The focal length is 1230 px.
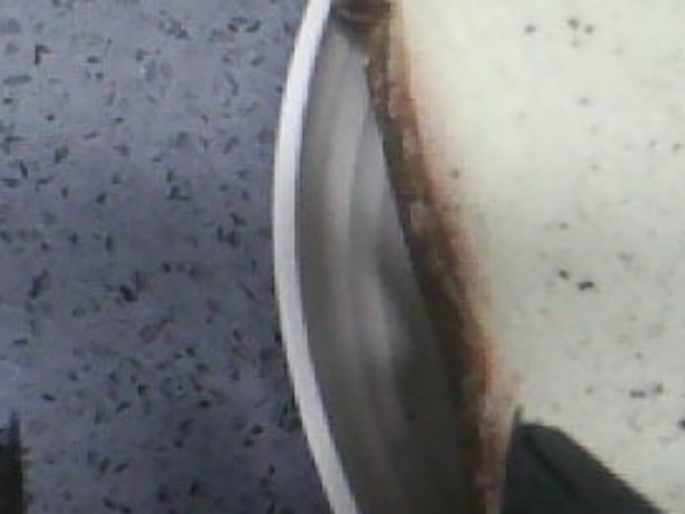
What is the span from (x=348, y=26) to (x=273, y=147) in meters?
0.03

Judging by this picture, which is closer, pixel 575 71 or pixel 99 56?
pixel 575 71

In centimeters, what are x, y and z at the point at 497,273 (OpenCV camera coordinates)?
(1.9, 0.2, 15.4)

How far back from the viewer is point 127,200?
0.619 feet

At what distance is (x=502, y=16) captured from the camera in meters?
0.16

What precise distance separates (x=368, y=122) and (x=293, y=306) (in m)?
0.04

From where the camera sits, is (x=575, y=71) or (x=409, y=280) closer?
(x=575, y=71)

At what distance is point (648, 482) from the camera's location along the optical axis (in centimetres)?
15.1

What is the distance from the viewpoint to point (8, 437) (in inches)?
6.76

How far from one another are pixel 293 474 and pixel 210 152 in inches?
2.02

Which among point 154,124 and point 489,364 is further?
point 154,124

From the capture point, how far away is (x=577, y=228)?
0.15 meters

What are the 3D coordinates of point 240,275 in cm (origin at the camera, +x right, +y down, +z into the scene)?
(-1.6, 0.3, 18.9)

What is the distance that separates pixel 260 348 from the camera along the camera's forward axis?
188mm

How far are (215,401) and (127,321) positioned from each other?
1.8 cm

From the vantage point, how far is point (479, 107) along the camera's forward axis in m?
0.16

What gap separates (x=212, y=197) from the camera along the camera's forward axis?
19.1 centimetres

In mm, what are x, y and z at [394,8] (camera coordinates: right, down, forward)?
(7, -32, 159)

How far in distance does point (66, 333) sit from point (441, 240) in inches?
2.44

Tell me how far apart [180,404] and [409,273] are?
0.130ft

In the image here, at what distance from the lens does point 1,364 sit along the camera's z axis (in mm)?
180
